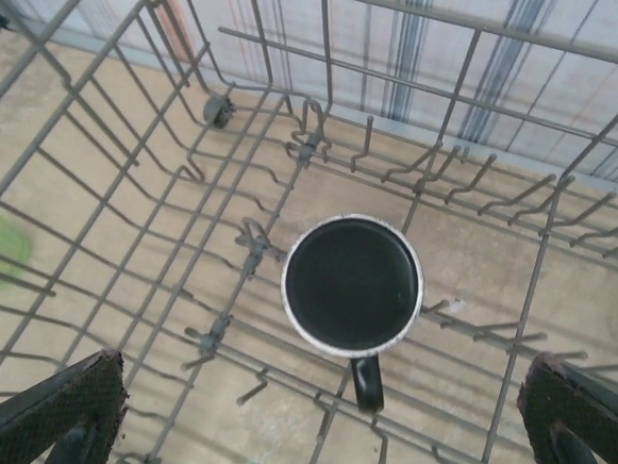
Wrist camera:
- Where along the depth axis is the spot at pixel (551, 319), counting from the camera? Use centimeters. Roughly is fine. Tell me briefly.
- That's 35 cm.
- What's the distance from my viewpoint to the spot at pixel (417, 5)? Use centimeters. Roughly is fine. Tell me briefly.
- About 33 cm.
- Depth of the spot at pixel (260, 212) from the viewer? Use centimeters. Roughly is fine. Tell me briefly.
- Depth: 41 cm.
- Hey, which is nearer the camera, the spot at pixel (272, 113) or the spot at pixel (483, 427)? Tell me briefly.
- Should be the spot at pixel (483, 427).
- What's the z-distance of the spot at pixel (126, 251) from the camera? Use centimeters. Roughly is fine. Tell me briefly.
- Somewhere near 41 cm.
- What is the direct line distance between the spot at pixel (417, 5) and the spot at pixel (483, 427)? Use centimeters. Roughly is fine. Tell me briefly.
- Just about 34 cm.
